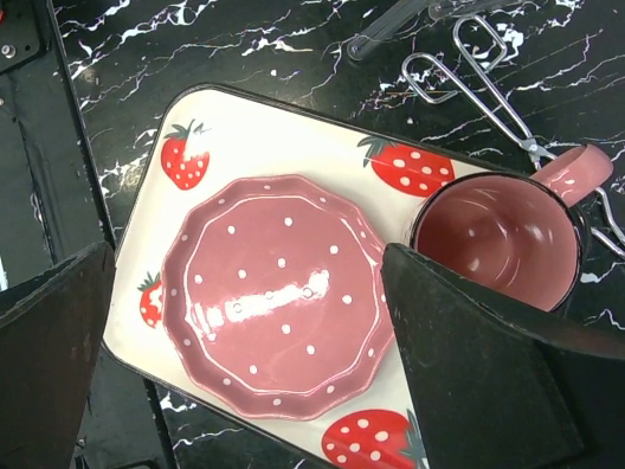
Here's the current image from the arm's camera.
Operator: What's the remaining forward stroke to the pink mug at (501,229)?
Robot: 12.1 cm or so.
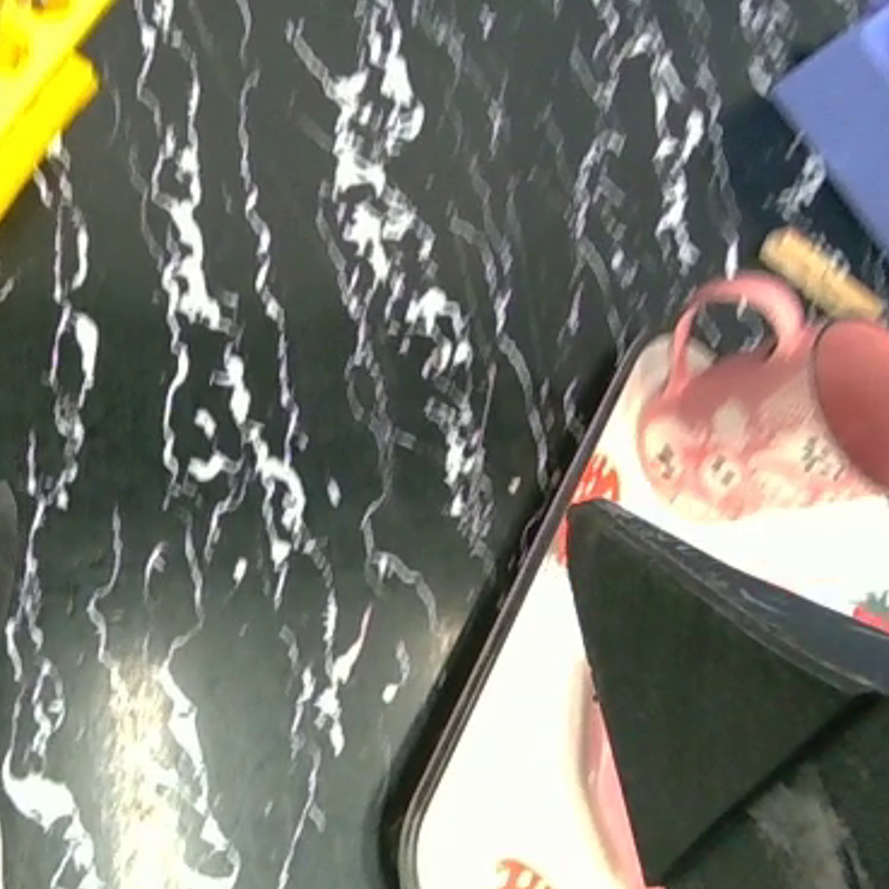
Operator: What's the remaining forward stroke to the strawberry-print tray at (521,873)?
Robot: 2.9 cm or so.
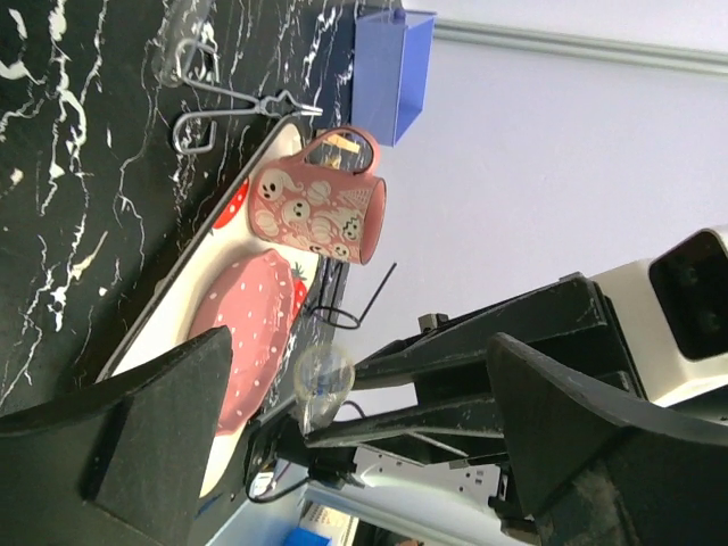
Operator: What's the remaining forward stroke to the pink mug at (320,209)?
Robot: 22.9 cm or so.
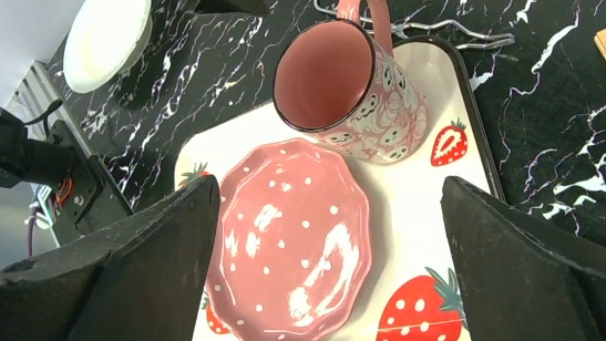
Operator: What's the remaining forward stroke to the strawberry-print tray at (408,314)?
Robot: 2.8 cm or so.
